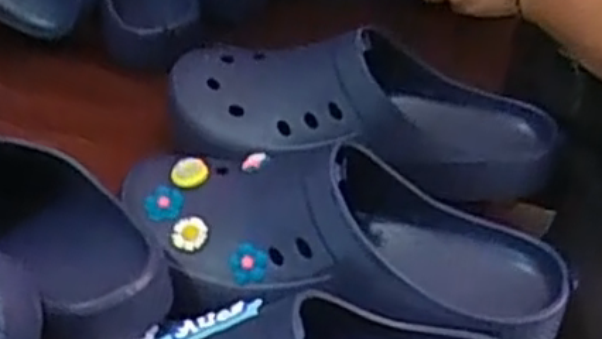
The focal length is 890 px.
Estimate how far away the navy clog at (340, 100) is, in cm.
65.4
